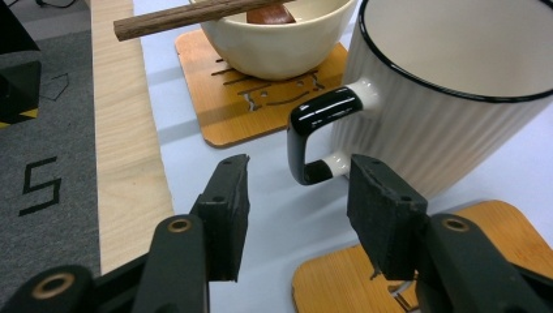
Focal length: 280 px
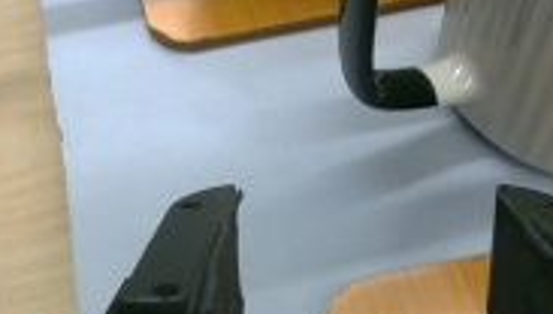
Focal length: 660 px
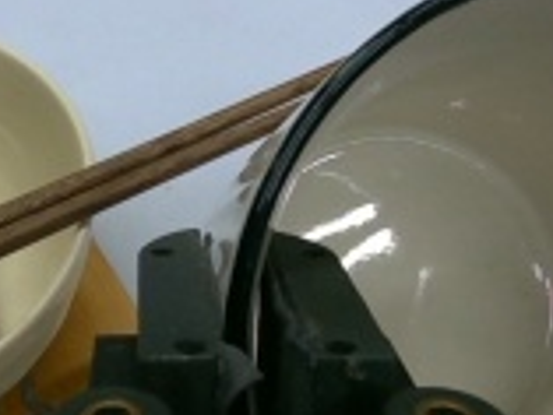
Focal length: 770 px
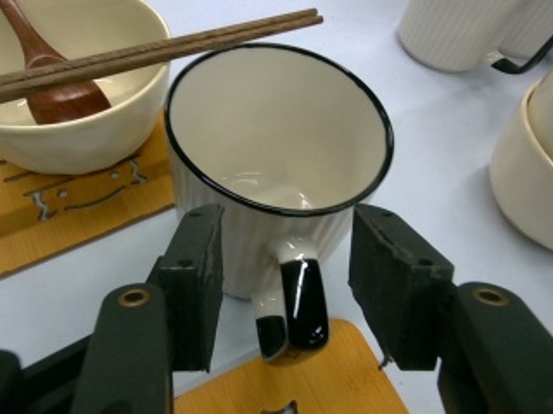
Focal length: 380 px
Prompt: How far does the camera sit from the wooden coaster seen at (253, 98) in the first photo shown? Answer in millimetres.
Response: 222 millimetres, roughly.

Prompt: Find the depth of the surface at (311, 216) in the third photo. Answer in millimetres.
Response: Its depth is about 172 millimetres.

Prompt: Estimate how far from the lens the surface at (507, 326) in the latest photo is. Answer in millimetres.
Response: Somewhere near 61 millimetres.

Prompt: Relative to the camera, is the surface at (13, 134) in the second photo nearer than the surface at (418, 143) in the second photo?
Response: no

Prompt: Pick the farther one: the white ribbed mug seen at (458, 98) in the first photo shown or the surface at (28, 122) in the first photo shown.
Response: The surface at (28, 122) in the first photo shown lies farther out.

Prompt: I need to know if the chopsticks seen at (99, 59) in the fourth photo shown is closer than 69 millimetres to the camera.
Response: no

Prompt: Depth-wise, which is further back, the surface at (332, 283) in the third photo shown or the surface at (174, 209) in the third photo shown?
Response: It would be the surface at (174, 209) in the third photo shown.

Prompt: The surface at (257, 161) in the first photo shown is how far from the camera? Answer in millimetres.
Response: Its depth is about 196 millimetres.

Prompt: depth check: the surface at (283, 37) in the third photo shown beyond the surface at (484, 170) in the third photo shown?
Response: yes

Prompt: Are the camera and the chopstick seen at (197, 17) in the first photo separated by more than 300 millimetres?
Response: no

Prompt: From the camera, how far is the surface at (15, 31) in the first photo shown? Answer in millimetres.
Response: It's roughly 1022 millimetres from the lens.

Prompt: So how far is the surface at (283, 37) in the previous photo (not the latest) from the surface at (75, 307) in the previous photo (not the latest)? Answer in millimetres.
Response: Straight line: 149 millimetres.

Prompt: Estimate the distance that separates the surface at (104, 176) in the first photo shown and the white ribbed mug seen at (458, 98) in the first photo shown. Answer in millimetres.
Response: Estimated: 231 millimetres.

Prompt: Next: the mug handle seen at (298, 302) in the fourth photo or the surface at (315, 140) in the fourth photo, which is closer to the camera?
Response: The mug handle seen at (298, 302) in the fourth photo sits closer.

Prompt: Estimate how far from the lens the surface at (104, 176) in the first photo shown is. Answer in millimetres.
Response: It's about 215 millimetres away.

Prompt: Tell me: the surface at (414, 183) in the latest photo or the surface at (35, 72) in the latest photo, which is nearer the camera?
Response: Should be the surface at (35, 72) in the latest photo.

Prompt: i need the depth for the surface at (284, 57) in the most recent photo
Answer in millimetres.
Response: Roughly 166 millimetres from the viewpoint.

